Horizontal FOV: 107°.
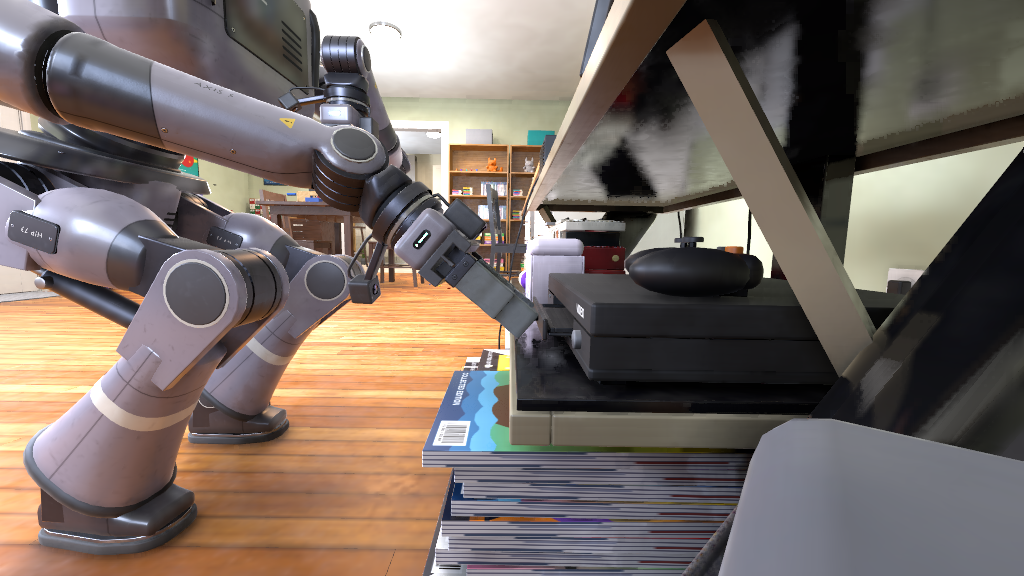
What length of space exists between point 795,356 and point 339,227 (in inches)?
182.72

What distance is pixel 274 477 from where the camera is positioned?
71.0 centimetres

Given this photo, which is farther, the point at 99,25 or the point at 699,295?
the point at 99,25

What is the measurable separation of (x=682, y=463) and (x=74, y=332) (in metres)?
2.62

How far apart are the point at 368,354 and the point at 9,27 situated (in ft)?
4.44

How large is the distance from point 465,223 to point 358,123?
0.39 m

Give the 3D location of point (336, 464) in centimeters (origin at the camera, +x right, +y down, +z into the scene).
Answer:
(-34.6, 34.8, 75.5)

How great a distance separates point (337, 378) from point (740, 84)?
1.31 metres

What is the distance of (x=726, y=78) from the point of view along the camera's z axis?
18.9cm

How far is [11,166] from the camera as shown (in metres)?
0.53

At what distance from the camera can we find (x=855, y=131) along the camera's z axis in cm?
41.0

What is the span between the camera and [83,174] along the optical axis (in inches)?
22.02

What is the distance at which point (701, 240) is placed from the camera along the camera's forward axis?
295 mm

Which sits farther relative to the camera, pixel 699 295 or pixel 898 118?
pixel 898 118

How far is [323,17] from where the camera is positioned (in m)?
3.53

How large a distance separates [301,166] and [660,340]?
319 mm

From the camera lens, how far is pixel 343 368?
133.4 cm

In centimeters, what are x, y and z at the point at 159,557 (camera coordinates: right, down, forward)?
(-48.5, 37.1, 52.7)

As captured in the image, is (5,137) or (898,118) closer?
(898,118)

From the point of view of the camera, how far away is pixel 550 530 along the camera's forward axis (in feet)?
0.88

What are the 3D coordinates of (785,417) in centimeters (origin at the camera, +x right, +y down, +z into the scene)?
(16.3, 7.7, 22.8)

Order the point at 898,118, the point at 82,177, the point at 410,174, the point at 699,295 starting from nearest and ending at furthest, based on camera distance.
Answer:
the point at 699,295
the point at 898,118
the point at 82,177
the point at 410,174

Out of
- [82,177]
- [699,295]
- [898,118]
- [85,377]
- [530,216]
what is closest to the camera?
[699,295]
